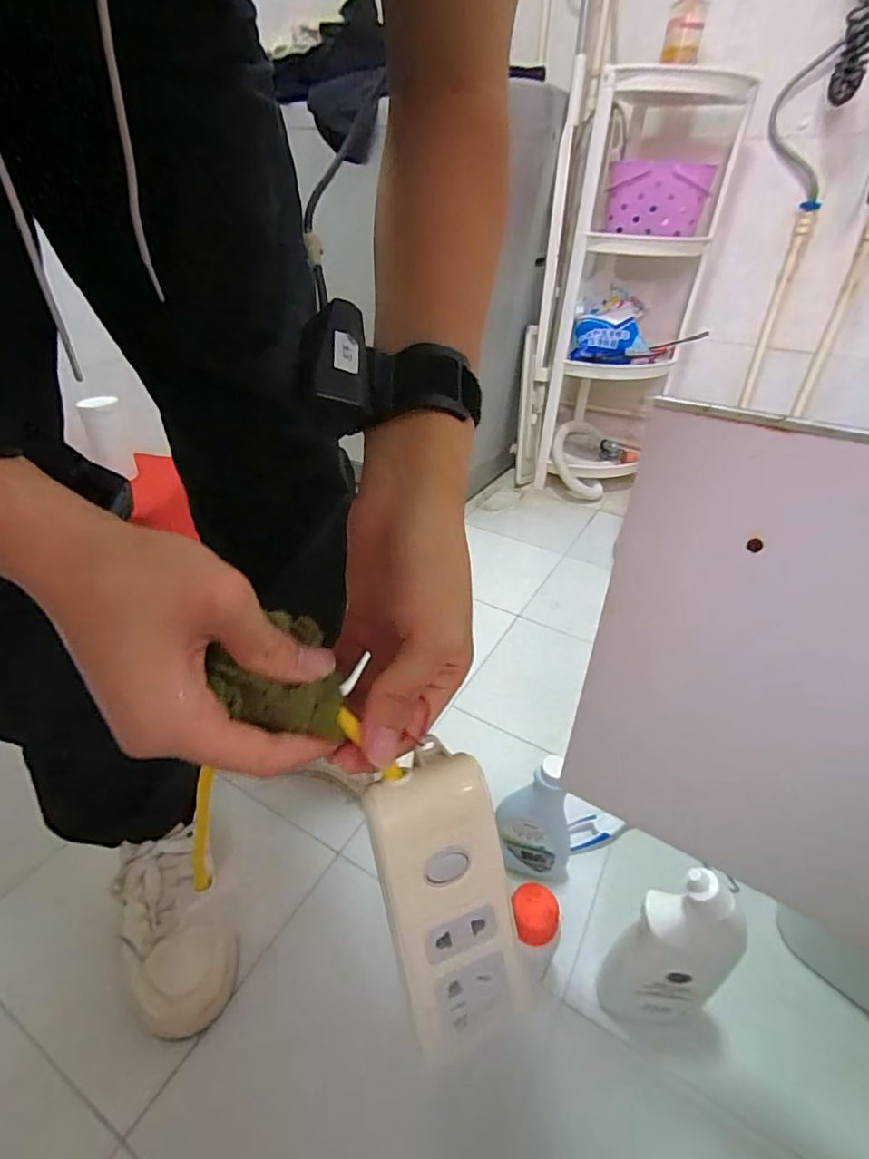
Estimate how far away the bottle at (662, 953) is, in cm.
50.8
